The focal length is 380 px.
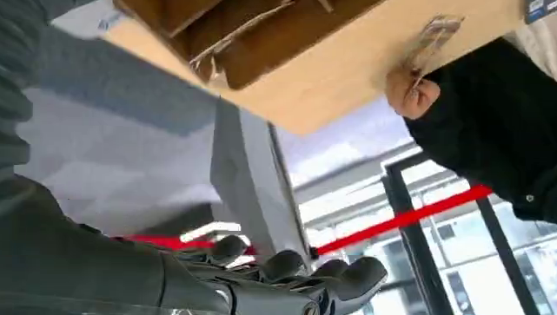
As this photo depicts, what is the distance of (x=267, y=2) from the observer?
0.822 ft

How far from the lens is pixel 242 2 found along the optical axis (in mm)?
260

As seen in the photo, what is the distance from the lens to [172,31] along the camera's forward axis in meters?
0.262

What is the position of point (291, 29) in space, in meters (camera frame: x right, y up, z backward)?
(0.009, 0.092, -0.274)

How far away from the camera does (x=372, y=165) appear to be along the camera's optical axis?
3526mm

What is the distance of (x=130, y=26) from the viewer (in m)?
0.395

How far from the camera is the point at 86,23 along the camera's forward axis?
1.129 feet

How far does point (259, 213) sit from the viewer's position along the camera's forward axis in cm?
135.9

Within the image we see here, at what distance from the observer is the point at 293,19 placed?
274mm

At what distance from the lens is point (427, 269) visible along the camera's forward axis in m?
3.218

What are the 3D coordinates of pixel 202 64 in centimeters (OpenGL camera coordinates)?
(-5.8, 7.1, -29.2)

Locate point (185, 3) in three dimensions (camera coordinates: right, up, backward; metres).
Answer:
(-0.063, 0.104, -0.260)
